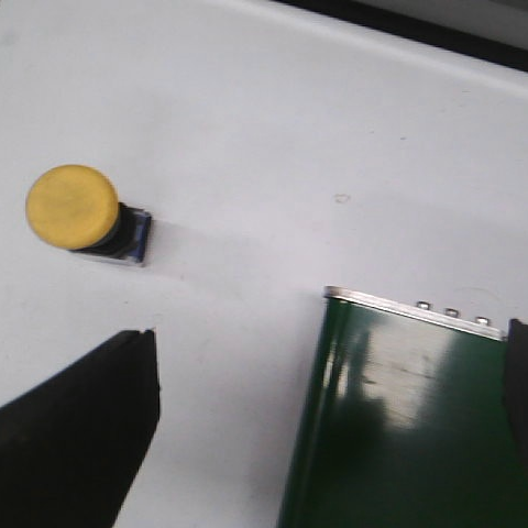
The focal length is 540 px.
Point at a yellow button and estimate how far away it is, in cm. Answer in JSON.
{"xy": [72, 202], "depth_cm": 23.5}
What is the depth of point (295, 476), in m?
0.228
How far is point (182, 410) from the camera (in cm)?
28.9
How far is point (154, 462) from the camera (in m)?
0.282
